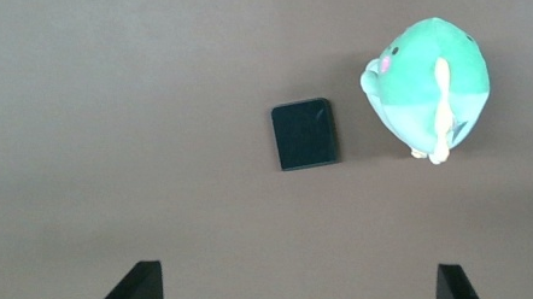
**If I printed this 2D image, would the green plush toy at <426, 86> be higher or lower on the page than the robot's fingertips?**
higher

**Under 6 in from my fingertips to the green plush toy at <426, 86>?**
no

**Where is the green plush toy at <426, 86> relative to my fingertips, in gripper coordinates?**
right by 3.7 in, then up by 1.9 in, then forward by 9.9 in

